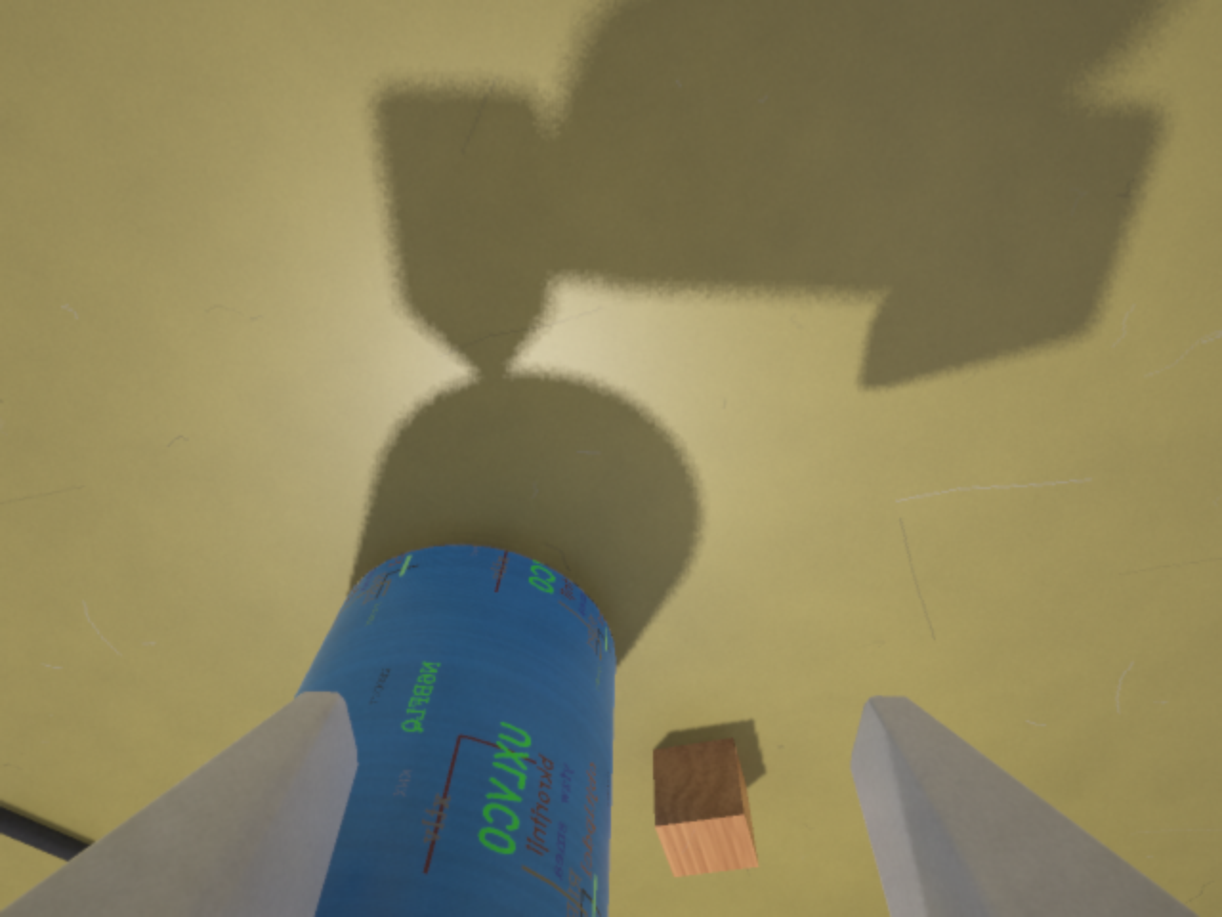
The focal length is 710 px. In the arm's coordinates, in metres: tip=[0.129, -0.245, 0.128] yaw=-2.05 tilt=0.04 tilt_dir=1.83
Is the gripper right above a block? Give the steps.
Block: pixel (703, 809)
Going straight down, the gripper lands at: (615, 470)
Offset right in the image ≈ 0.025 m
Offset up in the image ≈ -0.094 m
Image right, in the arm's axes = (cos(yaw), sin(yaw)) = (cos(-2.05), sin(-2.05)) = (-0.461, -0.887)
Image up, in the arm's axes = (-sin(yaw), cos(yaw)) = (0.887, -0.461)
Move = offset right * image right + offset up * image up = 0.025 * (-0.461, -0.887) + (-0.094) * (0.887, -0.461) = (-0.095, 0.021) m
Target = tip + move = (0.129, -0.245) + (-0.095, 0.021) = (0.034, -0.224) m
Distance to move = sqrt((-0.095)^2 + 0.021^2) = 0.097 m
Lined up (within 0.02 m)? 0.097 >= 0.02, so no
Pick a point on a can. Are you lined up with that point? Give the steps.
Can: pixel (472, 740)
Going straight down, the gripper lands at: (615, 470)
Offset right in the image ≈ -0.024 m
Offset up in the image ≈ -0.021 m
Image right, in the arm's axes = (cos(yaw), sin(yaw)) = (cos(-2.05), sin(-2.05)) = (-0.461, -0.887)
Image up, in the arm's axes = (-sin(yaw), cos(yaw)) = (0.887, -0.461)
Move = offset right * image right + offset up * image up = -0.024 * (-0.461, -0.887) + (-0.021) * (0.887, -0.461) = (-0.008, 0.031) m
Target = tip + move = (0.129, -0.245) + (-0.008, 0.031) = (0.121, -0.214) m
Distance to move = sqrt((-0.008)^2 + 0.031^2) = 0.032 m
Lined up (within 0.02 m)? 0.032 >= 0.02, so no
